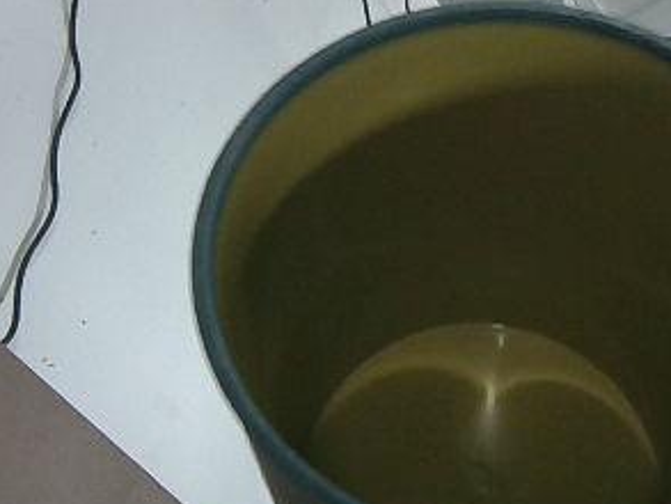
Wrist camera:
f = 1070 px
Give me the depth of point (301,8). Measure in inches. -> 34.8 inches.
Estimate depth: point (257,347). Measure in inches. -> 6.3 inches.
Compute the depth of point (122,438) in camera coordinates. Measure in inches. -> 23.8 inches.
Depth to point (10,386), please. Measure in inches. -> 17.5 inches.
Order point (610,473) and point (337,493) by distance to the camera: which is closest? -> Point (337,493).
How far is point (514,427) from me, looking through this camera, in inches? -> 7.6 inches.
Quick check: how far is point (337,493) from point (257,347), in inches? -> 2.3 inches.
